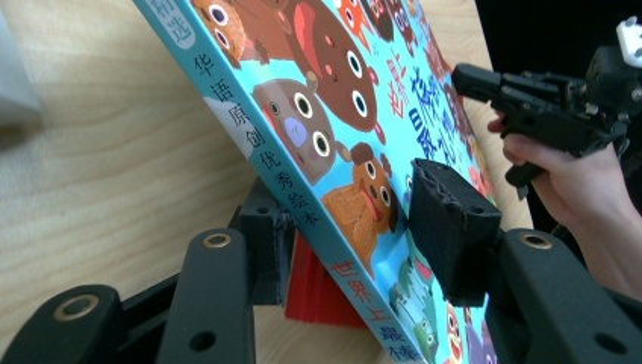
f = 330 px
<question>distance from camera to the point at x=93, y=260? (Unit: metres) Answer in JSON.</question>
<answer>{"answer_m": 0.106}</answer>
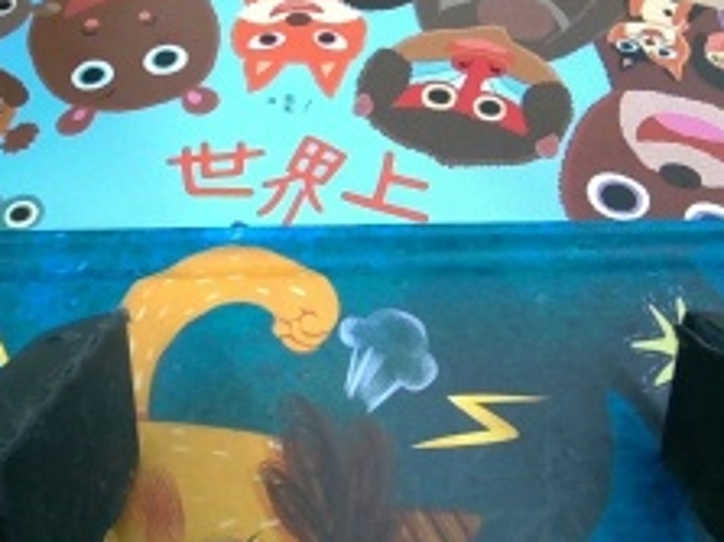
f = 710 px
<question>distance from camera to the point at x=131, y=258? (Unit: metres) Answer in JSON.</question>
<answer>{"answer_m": 0.119}</answer>
